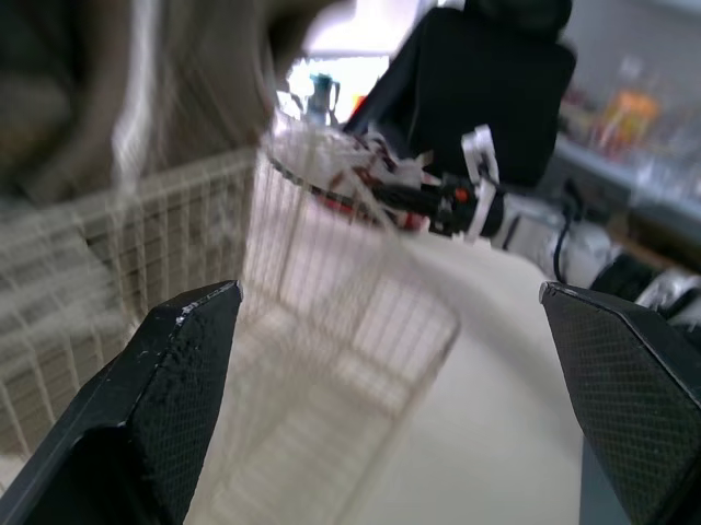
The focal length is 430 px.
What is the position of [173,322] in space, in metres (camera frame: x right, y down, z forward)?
(-0.029, 0.010, 0.071)

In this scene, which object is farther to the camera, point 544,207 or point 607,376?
point 544,207

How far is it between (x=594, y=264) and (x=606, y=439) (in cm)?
39.5

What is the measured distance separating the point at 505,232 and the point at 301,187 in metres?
0.253

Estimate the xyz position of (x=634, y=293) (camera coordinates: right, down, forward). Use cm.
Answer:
(26.5, 3.1, 39.8)

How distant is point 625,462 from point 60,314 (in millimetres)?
201

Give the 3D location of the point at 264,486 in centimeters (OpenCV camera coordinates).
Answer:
(-5.5, 14.4, 27.3)

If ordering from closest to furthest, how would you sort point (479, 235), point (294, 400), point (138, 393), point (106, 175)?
point (138, 393), point (106, 175), point (294, 400), point (479, 235)

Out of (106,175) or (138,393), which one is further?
(106,175)

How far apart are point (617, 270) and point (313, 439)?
0.322 metres

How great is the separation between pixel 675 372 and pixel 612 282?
15.76 inches

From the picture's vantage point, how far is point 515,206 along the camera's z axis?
440mm

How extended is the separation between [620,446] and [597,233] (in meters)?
0.427

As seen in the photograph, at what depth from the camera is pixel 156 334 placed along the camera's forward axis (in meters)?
0.068

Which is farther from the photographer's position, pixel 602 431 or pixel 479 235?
pixel 479 235

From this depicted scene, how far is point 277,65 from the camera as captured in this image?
0.205 metres

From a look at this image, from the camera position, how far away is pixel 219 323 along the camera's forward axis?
87 mm

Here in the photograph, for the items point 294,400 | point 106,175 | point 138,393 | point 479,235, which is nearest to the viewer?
point 138,393

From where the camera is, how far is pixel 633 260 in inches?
16.27

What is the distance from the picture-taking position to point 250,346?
0.359 m

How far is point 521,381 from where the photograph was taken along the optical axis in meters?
0.411

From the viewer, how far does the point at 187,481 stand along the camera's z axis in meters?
0.070

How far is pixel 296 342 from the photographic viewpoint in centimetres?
37.1
